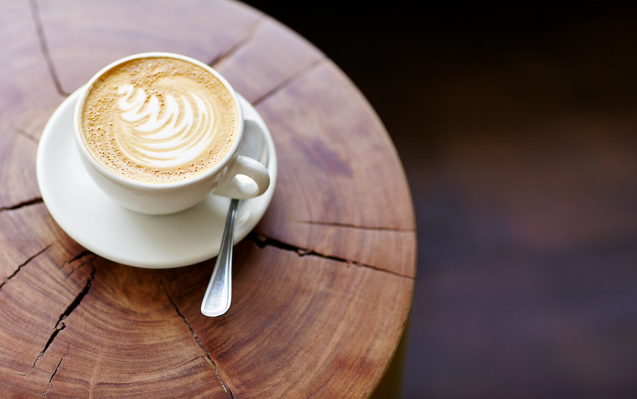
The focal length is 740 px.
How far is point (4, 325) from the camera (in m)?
0.445
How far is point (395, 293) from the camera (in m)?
0.496
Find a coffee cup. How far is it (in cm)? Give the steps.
Pixel: (163, 134)
Opposite edges: (79, 96), (268, 182)
Size in the image = √((268 − 79)² + (182 − 96)²) = 208 px
Actual size ≈ 12.5 cm
Distance = focal length × actual size ÷ size in the image = 740 × 12.5 ÷ 208 = 44.5 cm
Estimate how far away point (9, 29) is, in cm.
53.6
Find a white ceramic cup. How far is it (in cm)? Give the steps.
Pixel: (184, 188)
Opposite edges: (77, 146), (268, 184)
Size in the image = √((268 − 77)² + (184 − 146)²) = 195 px
Actual size ≈ 11.5 cm
Distance = focal length × actual size ÷ size in the image = 740 × 11.5 ÷ 195 = 43.6 cm
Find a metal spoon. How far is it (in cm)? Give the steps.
Pixel: (224, 258)
Opposite edges: (211, 315), (257, 126)
Size in the image = √((257 − 211)² + (315 − 126)²) = 195 px
Actual size ≈ 11.9 cm
Distance = focal length × actual size ÷ size in the image = 740 × 11.9 ÷ 195 = 45.2 cm
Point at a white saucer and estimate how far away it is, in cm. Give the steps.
Pixel: (128, 224)
Opposite edges: (38, 182), (248, 232)
Size in the image = √((248 − 38)² + (232 − 182)²) = 216 px
Actual size ≈ 13.4 cm
Distance = focal length × actual size ÷ size in the image = 740 × 13.4 ÷ 216 = 45.9 cm
